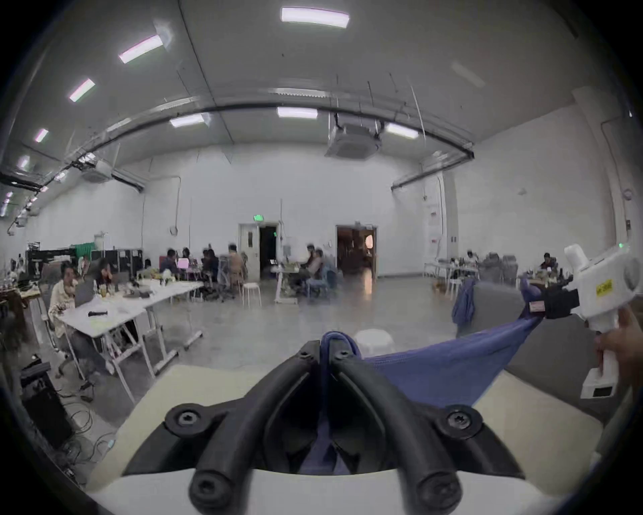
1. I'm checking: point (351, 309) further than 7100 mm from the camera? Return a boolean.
false
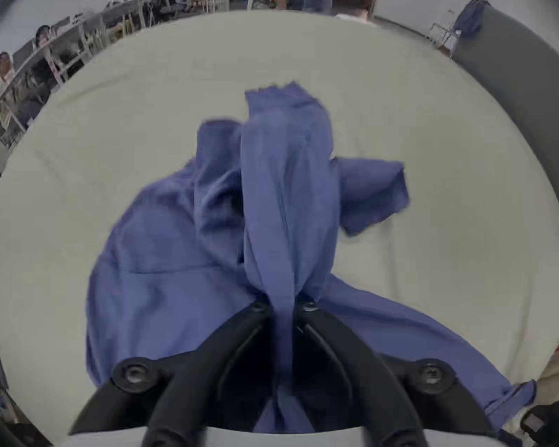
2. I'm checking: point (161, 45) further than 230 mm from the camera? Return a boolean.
true
